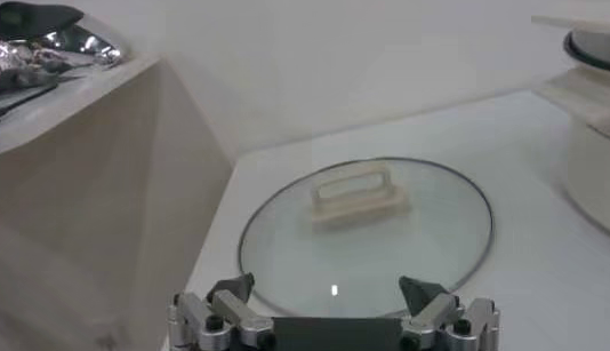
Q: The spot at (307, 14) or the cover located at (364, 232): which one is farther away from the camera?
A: The spot at (307, 14) is more distant.
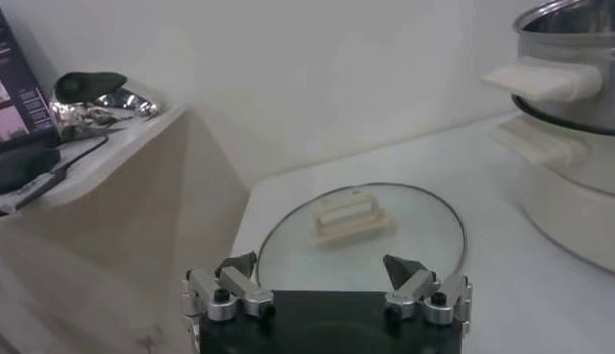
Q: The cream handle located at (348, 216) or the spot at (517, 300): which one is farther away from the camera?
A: The cream handle located at (348, 216) is more distant.
